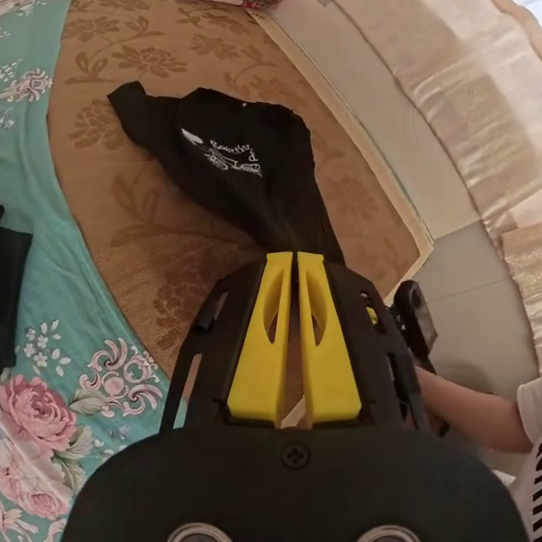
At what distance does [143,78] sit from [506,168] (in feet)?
3.759

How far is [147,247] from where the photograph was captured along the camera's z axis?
1.338 feet

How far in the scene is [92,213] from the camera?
372 millimetres

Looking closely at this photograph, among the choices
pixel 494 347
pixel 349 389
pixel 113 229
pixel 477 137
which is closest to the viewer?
pixel 349 389

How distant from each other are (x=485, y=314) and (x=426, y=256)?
0.574 m

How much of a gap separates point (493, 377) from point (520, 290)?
735mm

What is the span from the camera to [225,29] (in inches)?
26.39

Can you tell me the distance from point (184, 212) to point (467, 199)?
945 millimetres

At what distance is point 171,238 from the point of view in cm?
43.2

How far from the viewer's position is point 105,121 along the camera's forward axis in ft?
1.355

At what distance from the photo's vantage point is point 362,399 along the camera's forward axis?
0.207 feet

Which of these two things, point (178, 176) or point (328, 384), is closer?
point (328, 384)

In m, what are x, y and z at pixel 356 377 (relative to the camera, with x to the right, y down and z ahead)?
(0.024, 0.031, 0.068)

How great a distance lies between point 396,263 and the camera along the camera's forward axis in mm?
735

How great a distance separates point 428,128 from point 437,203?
0.963 feet

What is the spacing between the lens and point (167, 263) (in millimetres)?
417

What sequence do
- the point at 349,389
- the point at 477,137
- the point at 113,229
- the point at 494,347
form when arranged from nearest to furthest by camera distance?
the point at 349,389 < the point at 113,229 < the point at 477,137 < the point at 494,347

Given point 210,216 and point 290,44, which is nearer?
point 210,216

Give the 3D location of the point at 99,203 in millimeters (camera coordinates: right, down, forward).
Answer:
(-295, -108, 382)

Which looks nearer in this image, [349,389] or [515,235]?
[349,389]

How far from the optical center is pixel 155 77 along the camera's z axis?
49.2 cm

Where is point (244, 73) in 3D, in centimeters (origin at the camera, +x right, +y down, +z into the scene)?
(-9.9, -59.5, 64.7)

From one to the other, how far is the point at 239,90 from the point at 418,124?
0.643 meters
